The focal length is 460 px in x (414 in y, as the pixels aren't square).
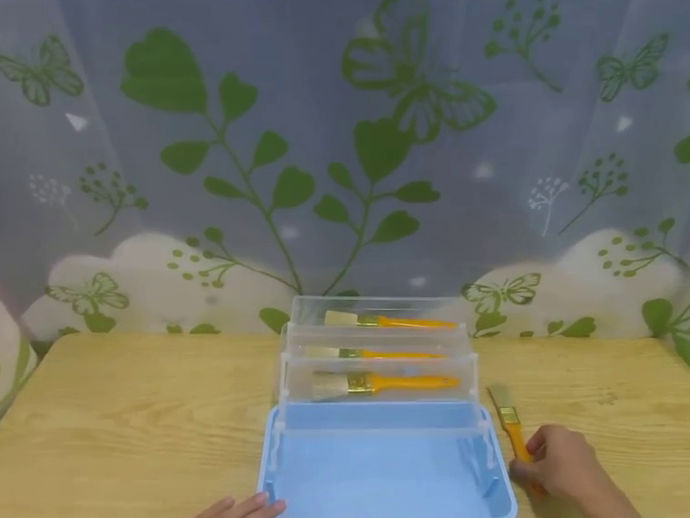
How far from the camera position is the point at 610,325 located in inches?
28.53

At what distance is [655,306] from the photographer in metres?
0.702

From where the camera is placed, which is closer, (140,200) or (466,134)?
(466,134)

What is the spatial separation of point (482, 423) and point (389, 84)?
0.426 meters

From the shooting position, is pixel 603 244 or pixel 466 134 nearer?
pixel 466 134

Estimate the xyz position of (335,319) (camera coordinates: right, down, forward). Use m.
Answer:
(-0.013, 0.089, 0.610)

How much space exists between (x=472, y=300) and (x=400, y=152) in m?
0.288

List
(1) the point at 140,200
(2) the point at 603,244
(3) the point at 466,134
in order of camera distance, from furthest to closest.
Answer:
(2) the point at 603,244
(1) the point at 140,200
(3) the point at 466,134

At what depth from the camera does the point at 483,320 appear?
0.708 meters

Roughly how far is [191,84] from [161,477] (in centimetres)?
49.1

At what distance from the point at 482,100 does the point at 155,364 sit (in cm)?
59.0

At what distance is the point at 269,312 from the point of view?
70.1 cm

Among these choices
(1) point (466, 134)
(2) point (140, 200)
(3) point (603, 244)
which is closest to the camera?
(1) point (466, 134)

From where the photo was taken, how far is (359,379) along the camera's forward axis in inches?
22.13

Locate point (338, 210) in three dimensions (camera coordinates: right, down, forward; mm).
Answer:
(-8, -68, 575)

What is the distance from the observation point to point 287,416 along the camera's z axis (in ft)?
1.753

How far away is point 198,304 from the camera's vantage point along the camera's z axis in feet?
2.272

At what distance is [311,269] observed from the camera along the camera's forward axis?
63.3 cm

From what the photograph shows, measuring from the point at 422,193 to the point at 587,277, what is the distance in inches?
12.20

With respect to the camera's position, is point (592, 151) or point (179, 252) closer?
point (592, 151)

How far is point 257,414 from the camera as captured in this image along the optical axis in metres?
0.611

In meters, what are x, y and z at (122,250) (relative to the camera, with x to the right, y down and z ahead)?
(-0.300, -0.012, 0.633)

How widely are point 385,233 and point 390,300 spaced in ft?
0.423
